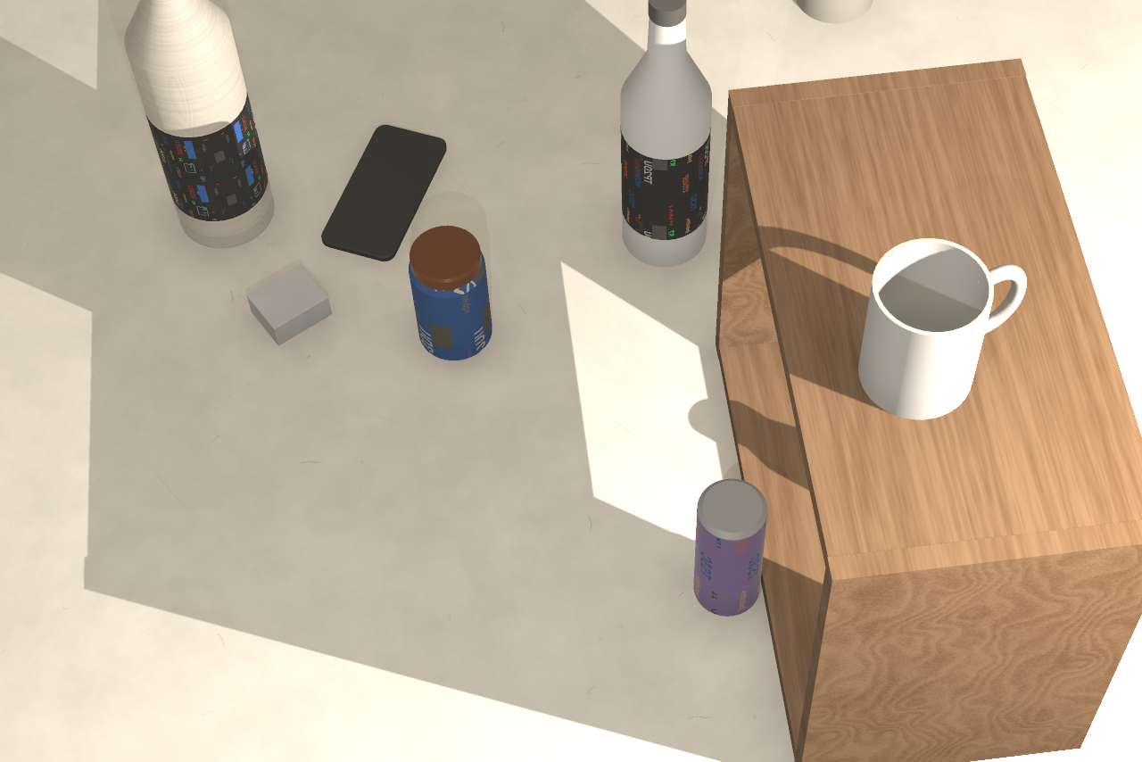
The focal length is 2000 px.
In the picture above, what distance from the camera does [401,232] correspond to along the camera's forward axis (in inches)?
71.35

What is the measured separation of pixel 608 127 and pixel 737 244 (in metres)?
0.326

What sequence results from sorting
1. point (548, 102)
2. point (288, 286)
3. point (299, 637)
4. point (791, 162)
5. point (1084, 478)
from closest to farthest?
1. point (1084, 478)
2. point (791, 162)
3. point (299, 637)
4. point (288, 286)
5. point (548, 102)

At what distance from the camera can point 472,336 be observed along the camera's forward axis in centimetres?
171.5

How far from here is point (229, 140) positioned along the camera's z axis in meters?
1.710

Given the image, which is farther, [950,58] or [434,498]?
[950,58]

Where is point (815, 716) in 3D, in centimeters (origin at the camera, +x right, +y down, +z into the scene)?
(17.4, 23.7, 142.0)

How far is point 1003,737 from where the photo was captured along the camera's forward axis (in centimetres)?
149.3

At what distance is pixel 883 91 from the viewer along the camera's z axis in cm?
146.5

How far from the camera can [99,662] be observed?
5.232ft

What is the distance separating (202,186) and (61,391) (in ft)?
0.708

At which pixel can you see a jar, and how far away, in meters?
[450,293], 1.658 meters

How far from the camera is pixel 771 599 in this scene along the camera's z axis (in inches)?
62.55

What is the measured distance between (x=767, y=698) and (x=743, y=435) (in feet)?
0.757

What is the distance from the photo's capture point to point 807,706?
55.94 inches

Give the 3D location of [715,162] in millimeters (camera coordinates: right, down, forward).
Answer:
(134, -202, 1856)

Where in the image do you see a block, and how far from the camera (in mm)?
(289, 304), 1749 mm

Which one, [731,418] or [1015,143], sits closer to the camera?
[1015,143]

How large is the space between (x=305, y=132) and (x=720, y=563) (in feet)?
2.094
